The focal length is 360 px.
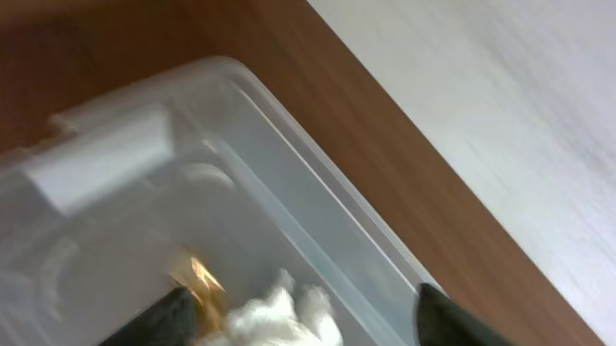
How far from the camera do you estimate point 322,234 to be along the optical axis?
31.4 cm

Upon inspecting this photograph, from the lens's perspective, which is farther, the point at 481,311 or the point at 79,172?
the point at 481,311

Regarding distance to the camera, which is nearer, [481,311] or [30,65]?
[30,65]

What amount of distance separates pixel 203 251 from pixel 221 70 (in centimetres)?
17.7

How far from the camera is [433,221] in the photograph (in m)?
0.376

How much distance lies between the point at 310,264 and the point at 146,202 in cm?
14.2

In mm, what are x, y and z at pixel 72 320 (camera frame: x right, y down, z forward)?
(-153, 96, 227)

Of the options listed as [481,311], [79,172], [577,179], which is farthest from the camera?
[481,311]

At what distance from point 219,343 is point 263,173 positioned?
141 millimetres

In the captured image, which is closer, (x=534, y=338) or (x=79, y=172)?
(x=79, y=172)

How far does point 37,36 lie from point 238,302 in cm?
28.0

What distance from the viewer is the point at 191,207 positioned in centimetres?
28.5

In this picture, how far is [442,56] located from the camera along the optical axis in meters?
0.354

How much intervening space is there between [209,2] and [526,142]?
35.7cm

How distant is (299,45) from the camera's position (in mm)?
411

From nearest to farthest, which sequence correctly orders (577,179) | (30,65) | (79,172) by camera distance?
(79,172) → (30,65) → (577,179)

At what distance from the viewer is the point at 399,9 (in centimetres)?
35.9

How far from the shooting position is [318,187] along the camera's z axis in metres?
0.332

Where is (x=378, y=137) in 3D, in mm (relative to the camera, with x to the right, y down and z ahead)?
(79, -40, 398)

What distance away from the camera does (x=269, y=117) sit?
347mm

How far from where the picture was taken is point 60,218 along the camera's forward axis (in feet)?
0.818

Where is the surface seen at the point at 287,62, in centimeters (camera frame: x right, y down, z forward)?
(-2.2, -12.1, 39.4)

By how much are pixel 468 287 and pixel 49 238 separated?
0.367m
